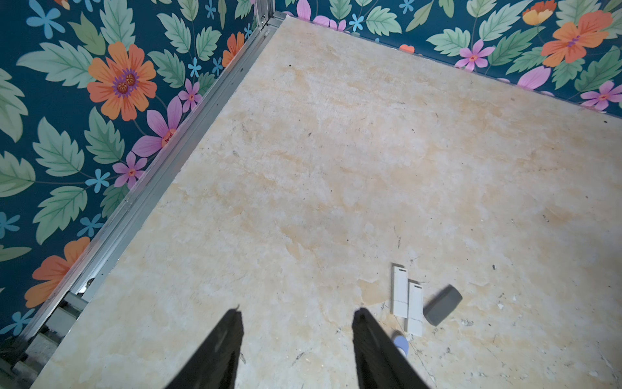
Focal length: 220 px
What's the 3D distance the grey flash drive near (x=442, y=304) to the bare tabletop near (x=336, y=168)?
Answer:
21.9 cm
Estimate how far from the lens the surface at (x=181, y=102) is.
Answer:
39.6 cm
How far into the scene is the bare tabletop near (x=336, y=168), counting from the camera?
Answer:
34.7 cm
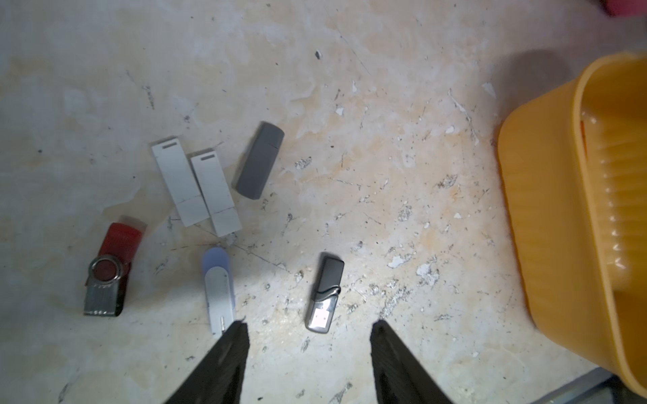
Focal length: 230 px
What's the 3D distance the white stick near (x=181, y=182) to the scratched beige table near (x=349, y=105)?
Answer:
14.3 cm
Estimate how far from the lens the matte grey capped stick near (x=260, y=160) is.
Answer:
16.8 cm
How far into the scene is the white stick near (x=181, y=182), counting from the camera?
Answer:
15.8 cm
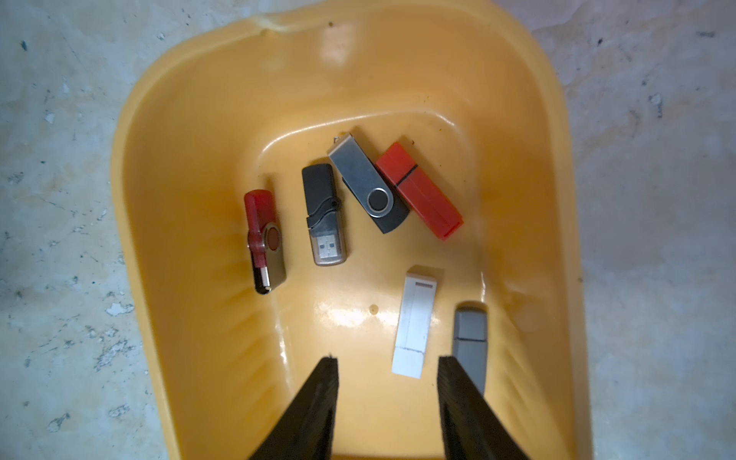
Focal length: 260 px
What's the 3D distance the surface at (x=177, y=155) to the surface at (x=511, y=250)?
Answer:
15.5 cm
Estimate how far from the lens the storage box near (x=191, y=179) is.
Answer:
12.0 cm
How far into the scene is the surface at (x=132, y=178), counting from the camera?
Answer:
9.8 cm
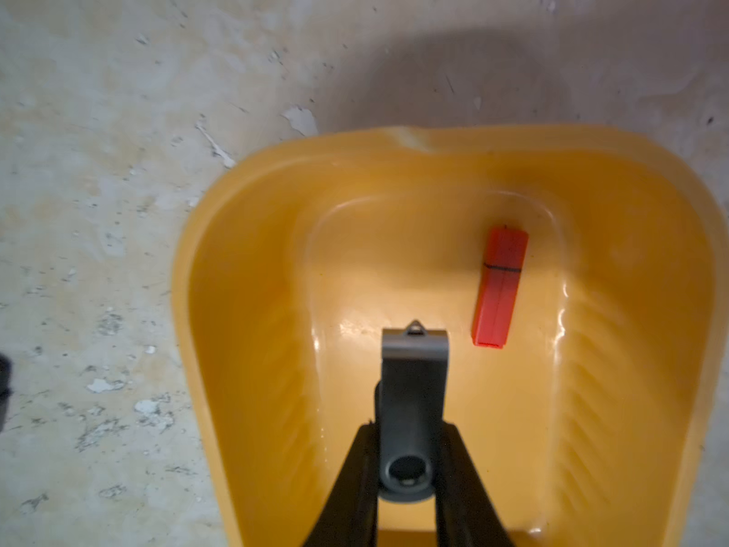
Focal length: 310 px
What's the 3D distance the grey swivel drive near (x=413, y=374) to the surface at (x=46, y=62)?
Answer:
20.6 cm
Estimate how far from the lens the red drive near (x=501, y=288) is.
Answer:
13.8 cm
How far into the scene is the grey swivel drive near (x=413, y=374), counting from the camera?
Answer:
7.2 cm
